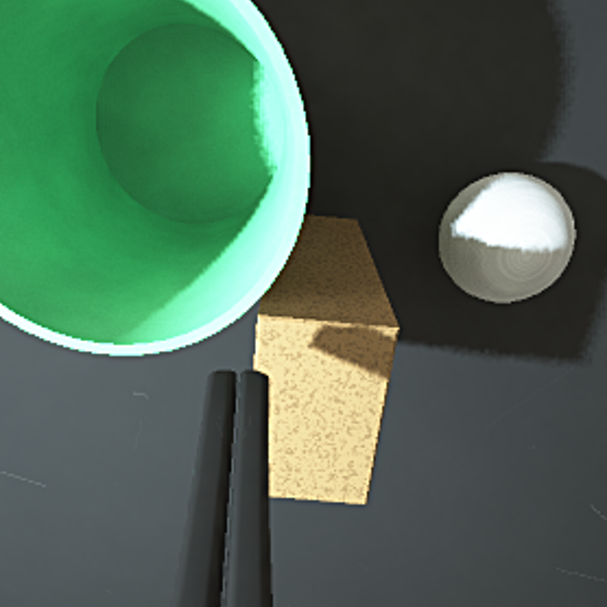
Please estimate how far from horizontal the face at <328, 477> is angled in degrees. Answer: 0
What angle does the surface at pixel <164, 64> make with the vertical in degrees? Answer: 90
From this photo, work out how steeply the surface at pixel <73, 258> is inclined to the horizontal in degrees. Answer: 87
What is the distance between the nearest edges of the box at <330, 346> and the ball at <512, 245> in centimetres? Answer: 3.3
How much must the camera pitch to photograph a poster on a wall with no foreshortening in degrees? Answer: 69
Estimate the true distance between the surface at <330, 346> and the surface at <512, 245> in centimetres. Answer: 10.5
